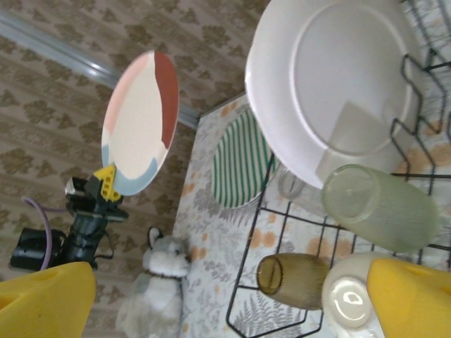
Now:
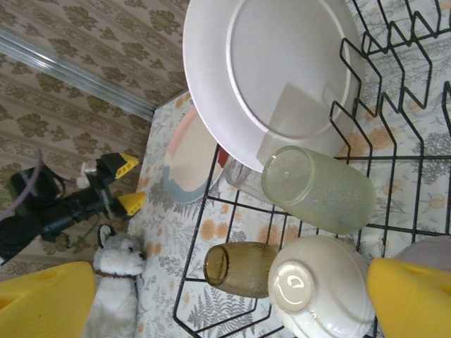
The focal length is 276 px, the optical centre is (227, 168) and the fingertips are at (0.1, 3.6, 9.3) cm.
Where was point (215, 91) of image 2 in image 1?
[279, 110]
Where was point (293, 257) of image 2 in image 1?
[349, 273]
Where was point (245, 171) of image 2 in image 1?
[299, 184]
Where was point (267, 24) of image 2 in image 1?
[329, 45]
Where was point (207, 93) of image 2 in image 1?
[272, 112]
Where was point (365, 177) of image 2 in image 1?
[428, 197]
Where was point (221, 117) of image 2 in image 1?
[284, 135]
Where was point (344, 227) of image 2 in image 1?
[406, 246]
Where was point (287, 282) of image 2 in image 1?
[344, 298]
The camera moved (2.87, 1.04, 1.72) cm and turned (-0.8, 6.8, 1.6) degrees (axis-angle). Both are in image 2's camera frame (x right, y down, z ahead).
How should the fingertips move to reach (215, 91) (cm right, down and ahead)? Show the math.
In image 1: (279, 110)
Lens distortion: small
With the camera's turn undone = (279, 110) rotated by (0.8, -6.8, -1.6) degrees = (244, 106)
Shift in x = 244 - 215 = 29 px
Pixels from centre = 244 - 227 = 17 px
Depth = (focal length * move right - pixels from centre * move ahead) / shift = (276 * 2.87 - 17 * 1.72) / 29 = (792.12 - 29.24) / 29 = 762.88 / 29 = 26.3 cm
Right of the camera = (x - centre x) * depth / focal length = (215 - 227) * 26.3 / 276 = -1.1 cm
Down from the camera = (y - centre y) * depth / focal length = (91 - 168) * 26.3 / 276 = -7.3 cm
Offset = (right, down, depth) - fingertips = (-1.1, -7.3, 26.3) - (0.1, 3.6, 9.3) = (-1.2, -10.9, 17.0) cm
Would the fingertips close on that exact spot? no
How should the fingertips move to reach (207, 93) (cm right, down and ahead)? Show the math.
In image 1: (272, 112)
Lens distortion: small
With the camera's turn undone = (272, 112) rotated by (0.8, -6.8, -1.6) degrees = (237, 108)
Shift in x = 237 - 207 = 30 px
Pixels from centre = 237 - 227 = 10 px
Depth = (focal length * move right - pixels from centre * move ahead) / shift = (276 * 2.87 - 10 * 1.72) / 30 = (792.12 - 17.2) / 30 = 774.92 / 30 = 25.8 cm
Right of the camera = (x - centre x) * depth / focal length = (207 - 227) * 25.8 / 276 = -1.9 cm
Down from the camera = (y - centre y) * depth / focal length = (93 - 168) * 25.8 / 276 = -7.0 cm
Offset = (right, down, depth) - fingertips = (-1.9, -7.0, 25.8) - (0.1, 3.6, 9.3) = (-2.0, -10.6, 16.5) cm
Would the fingertips close on that exact spot? no
